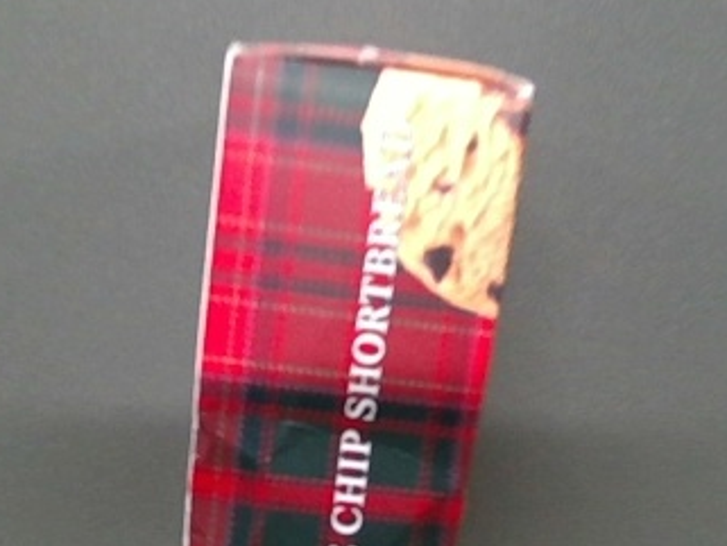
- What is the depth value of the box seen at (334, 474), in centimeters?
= 13.9
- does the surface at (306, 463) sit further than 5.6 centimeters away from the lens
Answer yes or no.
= yes
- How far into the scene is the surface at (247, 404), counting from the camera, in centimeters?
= 13.9
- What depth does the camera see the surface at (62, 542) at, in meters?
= 0.213
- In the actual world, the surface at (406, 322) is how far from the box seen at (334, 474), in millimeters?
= 27
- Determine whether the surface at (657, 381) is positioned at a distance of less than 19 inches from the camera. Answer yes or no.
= yes
